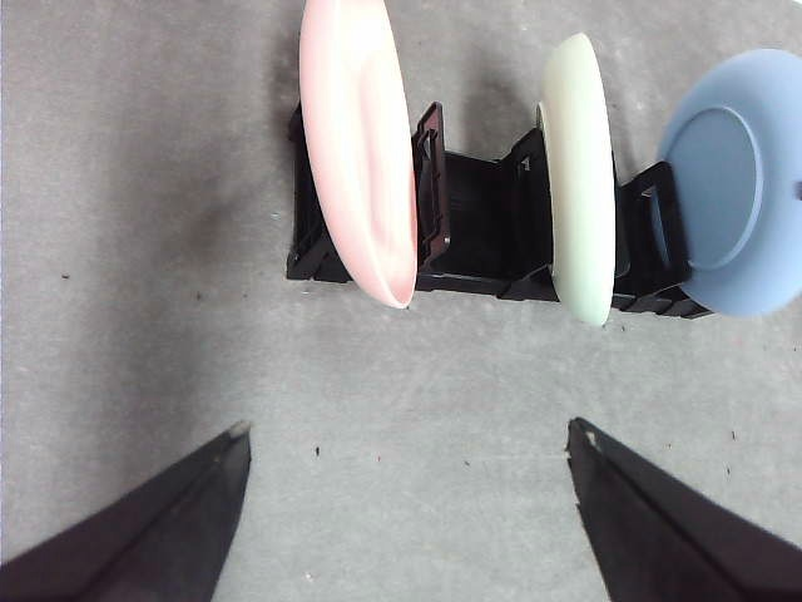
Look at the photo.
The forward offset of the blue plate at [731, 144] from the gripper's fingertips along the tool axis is 0.326 m.
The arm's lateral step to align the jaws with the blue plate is 0.233 m right.
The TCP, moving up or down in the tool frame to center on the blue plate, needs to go 0.032 m up.
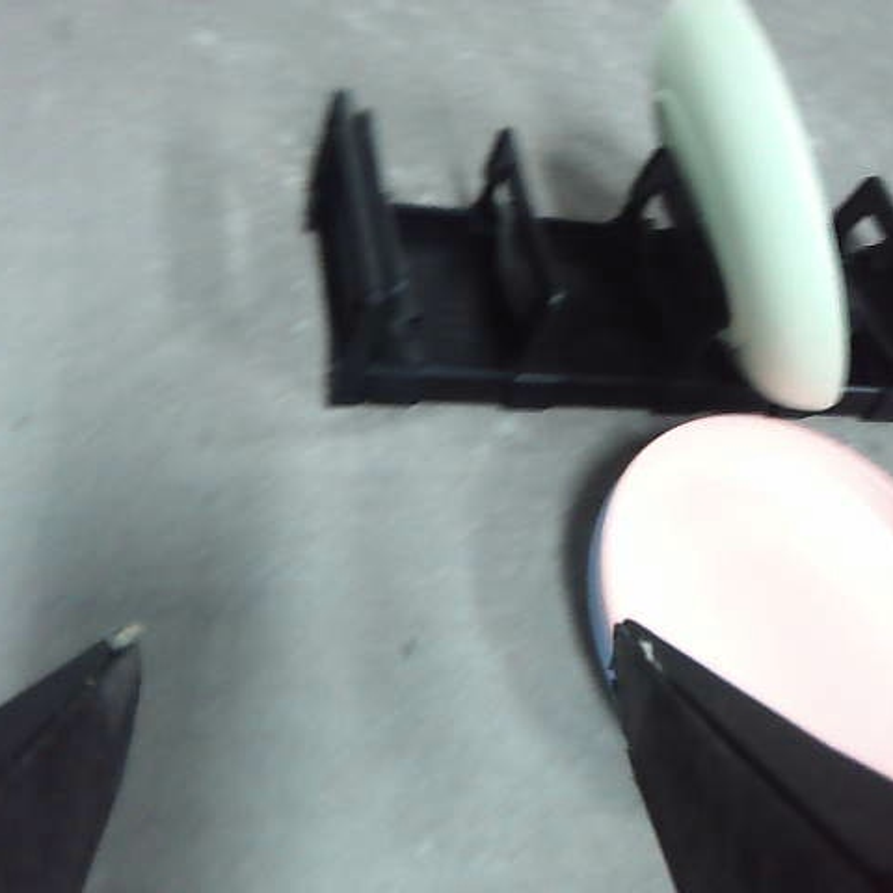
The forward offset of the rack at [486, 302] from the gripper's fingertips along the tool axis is 0.329 m.
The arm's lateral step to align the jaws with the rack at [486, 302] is 0.054 m right.
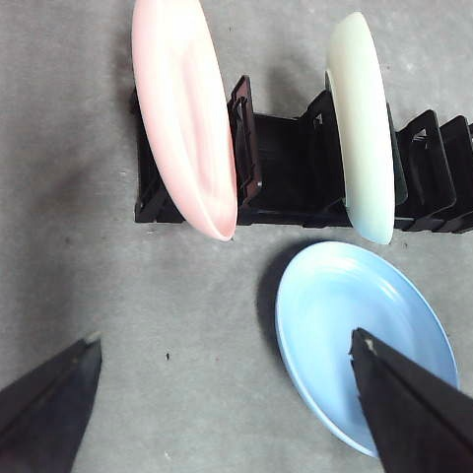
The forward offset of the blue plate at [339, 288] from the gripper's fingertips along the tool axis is 0.290 m.
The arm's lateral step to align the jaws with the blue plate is 0.109 m right.
